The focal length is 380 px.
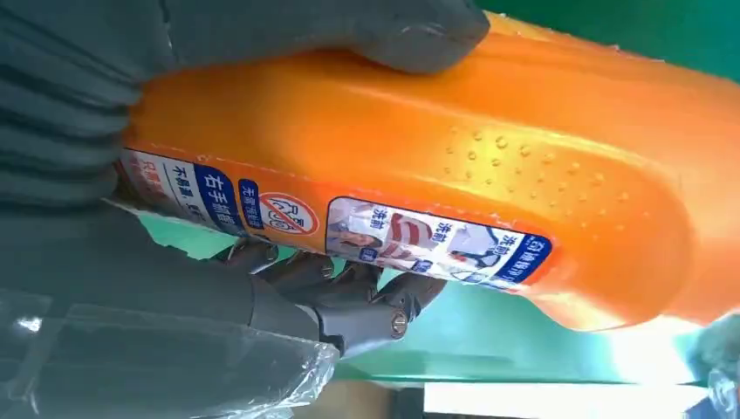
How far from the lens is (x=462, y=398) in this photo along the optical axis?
672 mm

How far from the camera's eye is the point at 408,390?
84.9cm

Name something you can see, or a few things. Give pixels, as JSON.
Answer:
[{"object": "labelled bottle", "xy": [455, 167]}]

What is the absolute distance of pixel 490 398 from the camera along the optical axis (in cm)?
65.4

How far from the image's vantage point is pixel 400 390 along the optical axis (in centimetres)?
85.9
